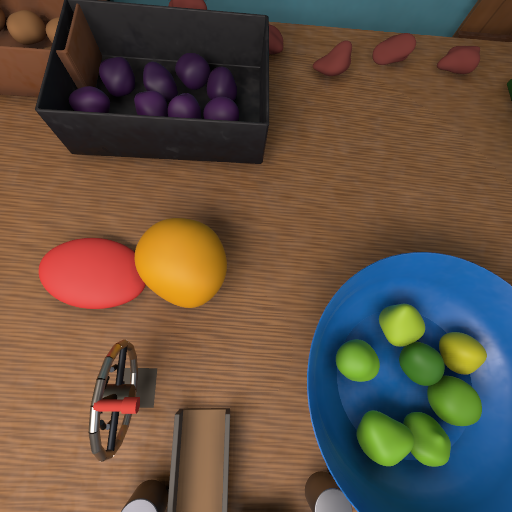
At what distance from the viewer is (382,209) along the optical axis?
99.8cm

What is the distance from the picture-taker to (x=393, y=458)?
0.684 m

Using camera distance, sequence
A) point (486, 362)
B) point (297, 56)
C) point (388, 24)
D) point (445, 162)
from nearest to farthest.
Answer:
1. point (486, 362)
2. point (445, 162)
3. point (297, 56)
4. point (388, 24)

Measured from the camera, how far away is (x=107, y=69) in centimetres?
96.3

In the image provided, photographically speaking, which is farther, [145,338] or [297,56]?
[297,56]

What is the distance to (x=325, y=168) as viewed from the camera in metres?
1.027

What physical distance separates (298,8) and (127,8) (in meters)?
1.147

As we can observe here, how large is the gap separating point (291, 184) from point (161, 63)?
25.88 inches

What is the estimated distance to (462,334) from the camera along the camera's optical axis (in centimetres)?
81.8

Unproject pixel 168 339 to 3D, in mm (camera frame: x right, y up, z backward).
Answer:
(-241, -230, -830)

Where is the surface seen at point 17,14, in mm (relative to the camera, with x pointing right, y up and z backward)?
(-792, 802, -1000)

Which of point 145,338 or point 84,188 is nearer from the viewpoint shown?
point 145,338

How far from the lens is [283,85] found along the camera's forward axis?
1.116 m

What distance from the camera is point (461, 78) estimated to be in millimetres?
1195

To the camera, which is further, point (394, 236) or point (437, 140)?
point (437, 140)

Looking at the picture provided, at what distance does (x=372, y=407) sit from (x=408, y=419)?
0.287ft

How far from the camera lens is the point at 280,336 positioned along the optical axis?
85.5 centimetres

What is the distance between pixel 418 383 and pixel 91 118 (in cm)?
112.1

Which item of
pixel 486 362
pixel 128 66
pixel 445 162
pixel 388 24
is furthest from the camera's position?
pixel 388 24

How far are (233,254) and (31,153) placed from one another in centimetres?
72.3

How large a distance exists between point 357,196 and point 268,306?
47.6 cm

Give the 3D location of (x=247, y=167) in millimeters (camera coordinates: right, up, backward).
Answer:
(-28, 295, -1004)

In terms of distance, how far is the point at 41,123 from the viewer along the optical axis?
99.2 cm
